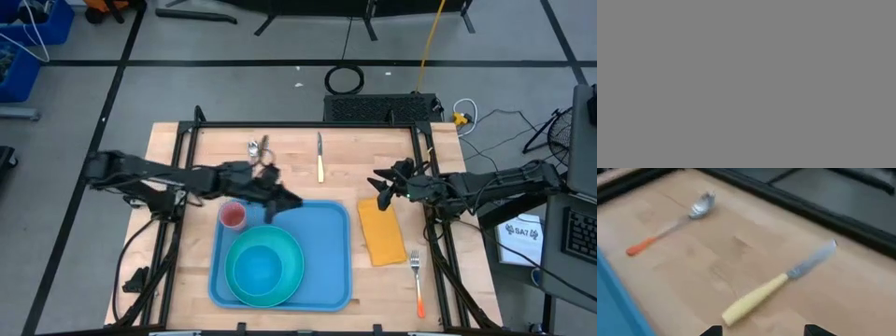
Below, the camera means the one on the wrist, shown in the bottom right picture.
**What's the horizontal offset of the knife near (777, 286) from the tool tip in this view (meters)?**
0.05 m to the right

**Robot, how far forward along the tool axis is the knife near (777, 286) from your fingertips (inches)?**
10 in

